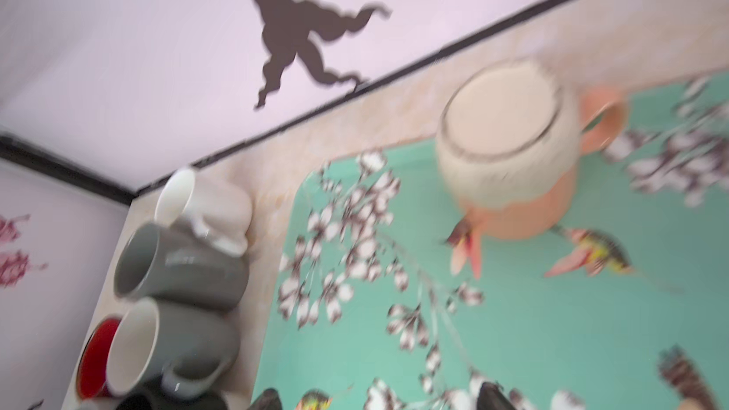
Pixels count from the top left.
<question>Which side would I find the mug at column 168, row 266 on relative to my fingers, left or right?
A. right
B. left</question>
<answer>B</answer>
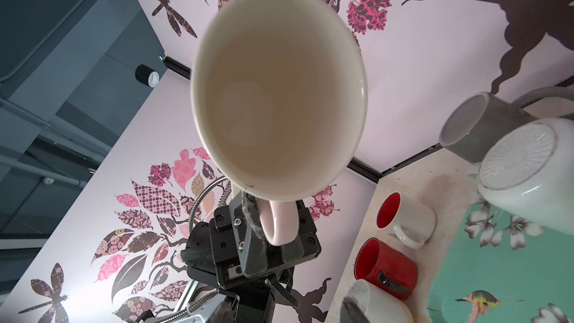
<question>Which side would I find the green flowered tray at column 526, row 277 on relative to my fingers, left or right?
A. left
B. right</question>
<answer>B</answer>
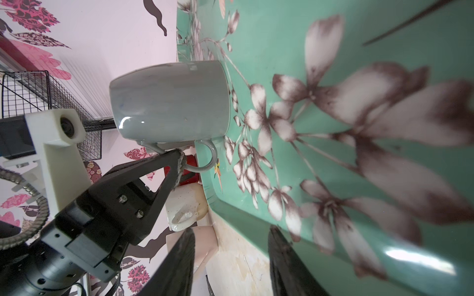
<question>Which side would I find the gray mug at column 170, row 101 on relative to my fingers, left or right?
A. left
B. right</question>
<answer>A</answer>
